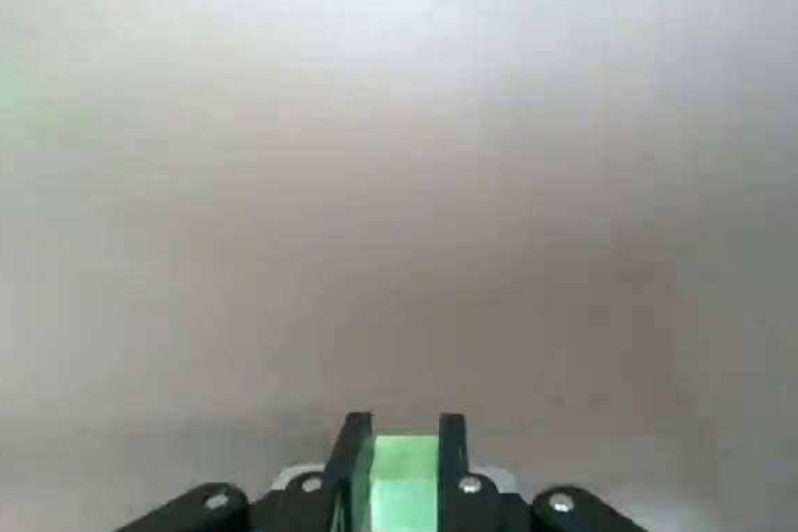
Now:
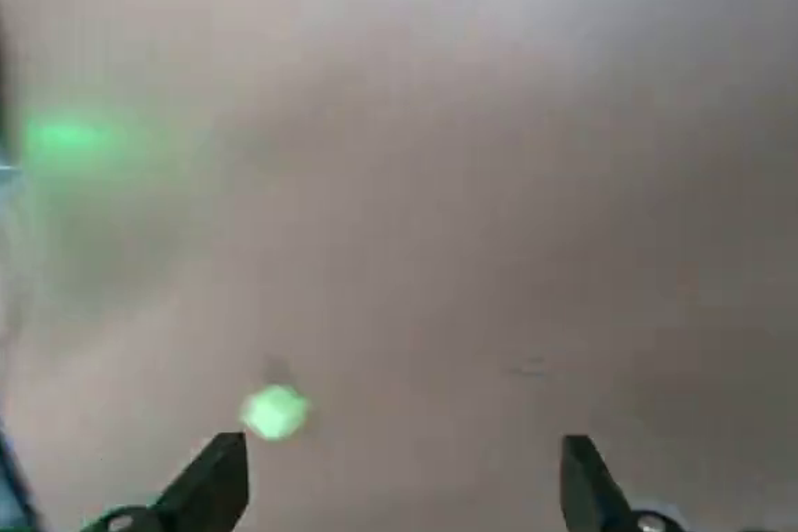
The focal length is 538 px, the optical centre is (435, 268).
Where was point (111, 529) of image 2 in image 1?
on the gripper
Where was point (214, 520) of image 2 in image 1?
on the gripper
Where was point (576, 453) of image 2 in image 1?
on the gripper
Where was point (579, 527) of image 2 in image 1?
on the gripper
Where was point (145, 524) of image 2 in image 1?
on the gripper
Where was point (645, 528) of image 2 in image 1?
on the gripper
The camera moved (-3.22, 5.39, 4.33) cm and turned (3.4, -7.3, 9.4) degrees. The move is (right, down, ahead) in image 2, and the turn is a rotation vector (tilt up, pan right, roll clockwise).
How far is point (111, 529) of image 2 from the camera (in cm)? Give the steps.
In image 1: it moves with the camera, so can't triangulate
Estimated depth ≈ 9.4 cm
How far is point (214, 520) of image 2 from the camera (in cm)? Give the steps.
In image 1: it moves with the camera, so can't triangulate
Estimated depth ≈ 12.0 cm
